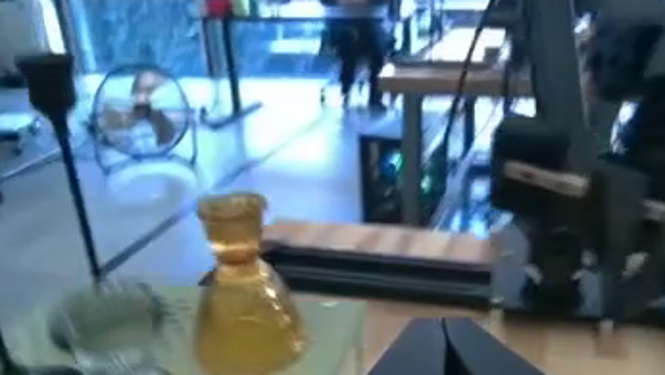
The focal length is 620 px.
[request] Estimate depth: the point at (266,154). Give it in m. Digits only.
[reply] 4.08
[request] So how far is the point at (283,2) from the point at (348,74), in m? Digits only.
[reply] 0.75
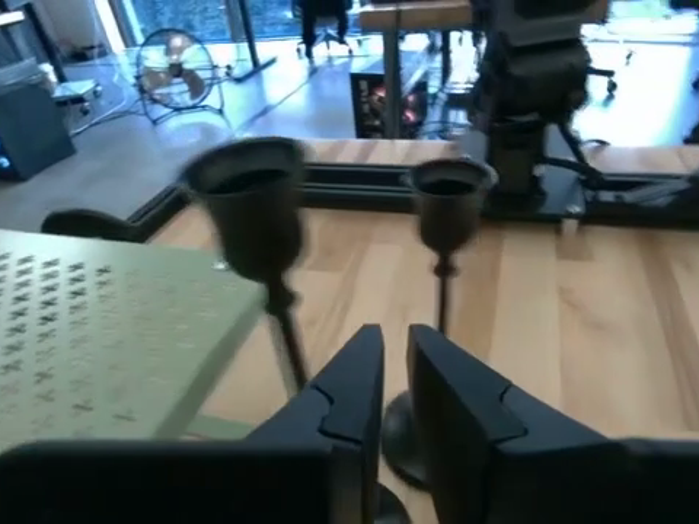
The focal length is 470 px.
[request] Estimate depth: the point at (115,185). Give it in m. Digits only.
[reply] 2.82
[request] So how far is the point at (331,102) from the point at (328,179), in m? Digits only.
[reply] 3.07
